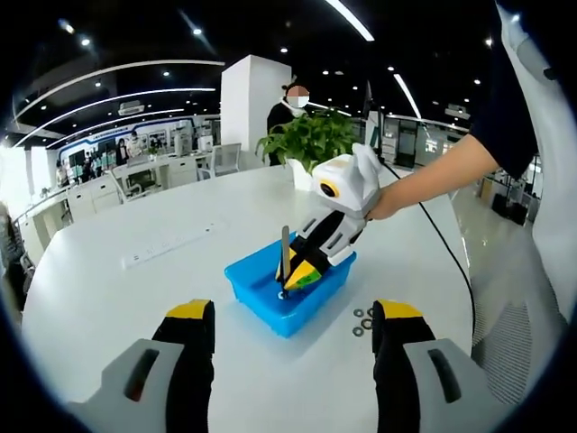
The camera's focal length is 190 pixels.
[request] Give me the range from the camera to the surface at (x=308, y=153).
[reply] 0.648 m
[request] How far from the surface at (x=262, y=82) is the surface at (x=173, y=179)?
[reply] 2.255 m
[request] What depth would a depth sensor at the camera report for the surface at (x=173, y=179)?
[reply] 2.199 m
